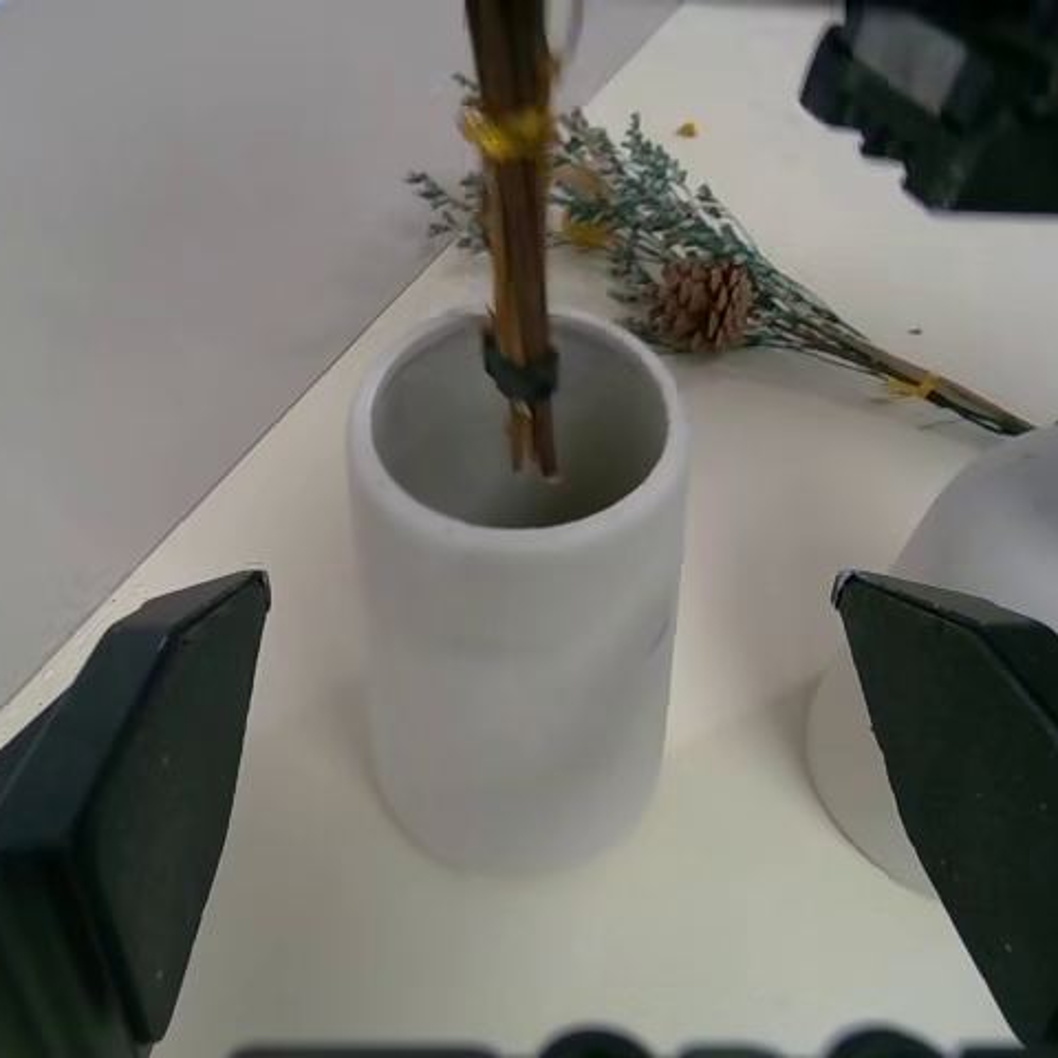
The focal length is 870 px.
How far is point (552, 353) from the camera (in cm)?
13.0
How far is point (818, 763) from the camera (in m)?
0.241
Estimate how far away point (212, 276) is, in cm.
37.8
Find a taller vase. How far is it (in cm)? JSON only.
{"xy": [1050, 530], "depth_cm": 15.4}
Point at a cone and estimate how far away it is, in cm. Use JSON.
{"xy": [702, 307], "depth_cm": 33.0}
